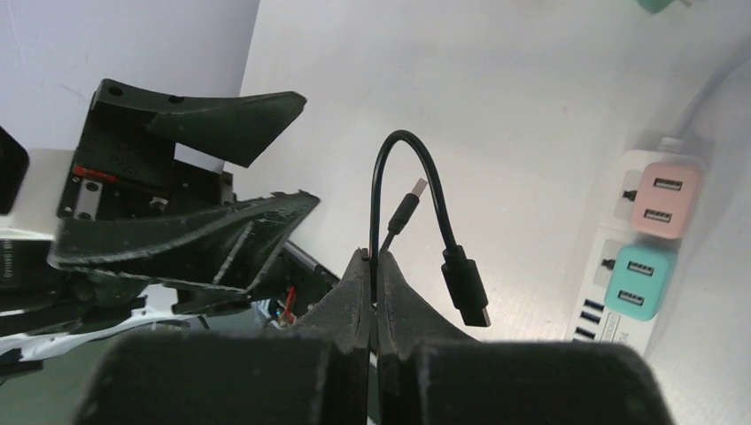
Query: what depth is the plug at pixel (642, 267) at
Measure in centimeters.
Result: about 21.5cm
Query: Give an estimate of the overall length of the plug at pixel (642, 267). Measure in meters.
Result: about 0.040m
